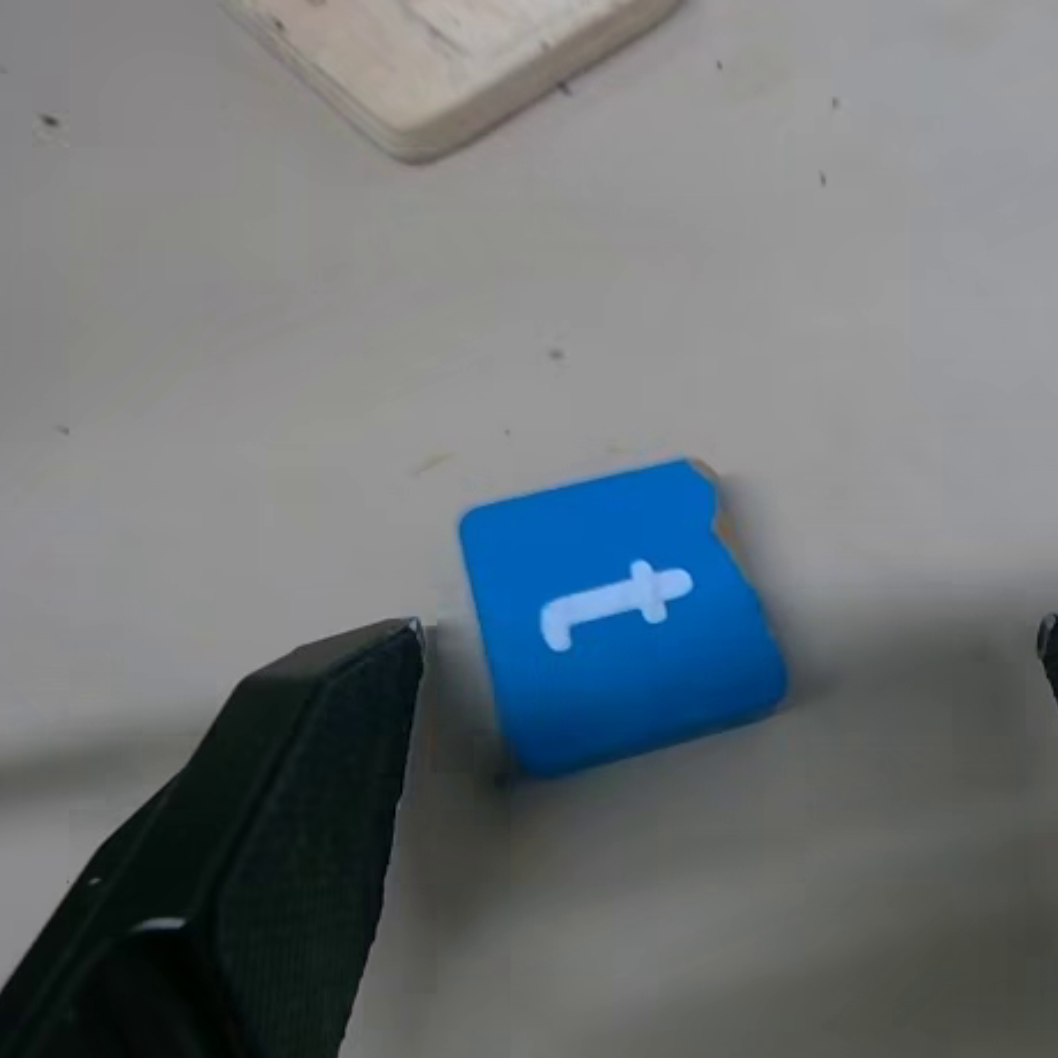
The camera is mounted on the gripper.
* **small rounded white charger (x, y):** not in frame
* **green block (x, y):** no green block in this image
